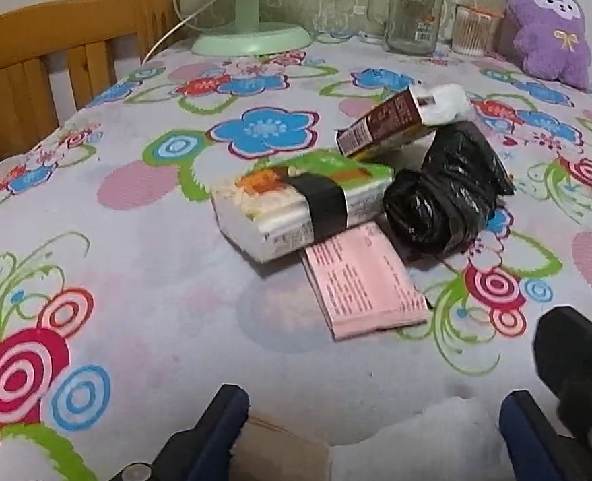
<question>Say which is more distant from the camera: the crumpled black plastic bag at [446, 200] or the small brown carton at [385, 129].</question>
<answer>the small brown carton</answer>
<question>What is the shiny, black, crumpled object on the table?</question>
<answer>A rolled-up plastic bag</answer>
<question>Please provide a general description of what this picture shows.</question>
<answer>The picture shows several small household items, including packets and a small carton, on a table covered with a colourful floral cloth, with a gripper in the foreground.</answer>
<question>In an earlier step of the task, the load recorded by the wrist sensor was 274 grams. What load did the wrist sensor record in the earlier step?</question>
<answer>The wrist sensor recorded a load of 274 grams.</answer>
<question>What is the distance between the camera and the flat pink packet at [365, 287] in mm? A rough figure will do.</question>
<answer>160 mm</answer>
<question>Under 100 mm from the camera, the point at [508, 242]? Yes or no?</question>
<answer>no</answer>
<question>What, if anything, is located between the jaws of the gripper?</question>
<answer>An object with a tan part and a white part is between the jaws.</answer>
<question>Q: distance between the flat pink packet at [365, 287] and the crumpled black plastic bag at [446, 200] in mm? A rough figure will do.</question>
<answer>50 mm</answer>
